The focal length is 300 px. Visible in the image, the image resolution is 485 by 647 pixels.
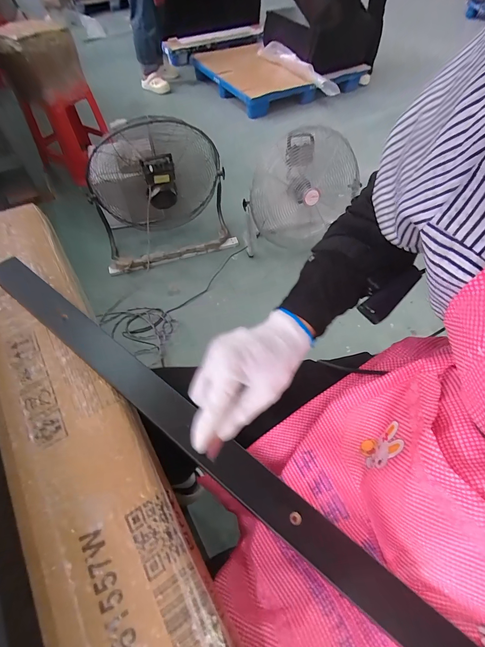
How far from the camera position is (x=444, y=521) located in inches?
9.41

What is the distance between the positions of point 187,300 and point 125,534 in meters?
1.172

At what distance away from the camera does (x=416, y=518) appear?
0.256 meters

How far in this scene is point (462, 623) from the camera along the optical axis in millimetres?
249

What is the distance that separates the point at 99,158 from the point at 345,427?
4.291 ft

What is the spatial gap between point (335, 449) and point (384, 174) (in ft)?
0.966

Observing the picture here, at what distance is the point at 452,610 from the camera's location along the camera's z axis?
9.82 inches

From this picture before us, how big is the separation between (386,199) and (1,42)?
1677mm

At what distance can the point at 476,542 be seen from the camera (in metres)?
0.226

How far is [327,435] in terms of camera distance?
347mm

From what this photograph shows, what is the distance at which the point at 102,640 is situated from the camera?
0.708ft

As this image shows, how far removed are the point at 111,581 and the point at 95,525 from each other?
42mm

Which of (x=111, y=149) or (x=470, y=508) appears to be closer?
(x=470, y=508)

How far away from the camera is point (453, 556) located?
0.238 m

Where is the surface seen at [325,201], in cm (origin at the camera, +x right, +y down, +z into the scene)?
(40.4, -59.6, 147.6)

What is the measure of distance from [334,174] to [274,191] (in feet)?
1.005

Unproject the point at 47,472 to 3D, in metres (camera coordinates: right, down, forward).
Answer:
(-0.176, 0.135, 0.273)

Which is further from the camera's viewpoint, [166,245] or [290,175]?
[166,245]

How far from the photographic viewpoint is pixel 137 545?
0.246 metres

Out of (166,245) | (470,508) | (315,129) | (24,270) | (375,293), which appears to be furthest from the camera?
(166,245)

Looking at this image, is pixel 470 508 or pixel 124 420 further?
pixel 124 420

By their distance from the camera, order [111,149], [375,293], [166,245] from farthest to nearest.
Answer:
[166,245] > [111,149] > [375,293]

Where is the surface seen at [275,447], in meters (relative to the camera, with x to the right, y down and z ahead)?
(0.039, 0.147, 0.360)
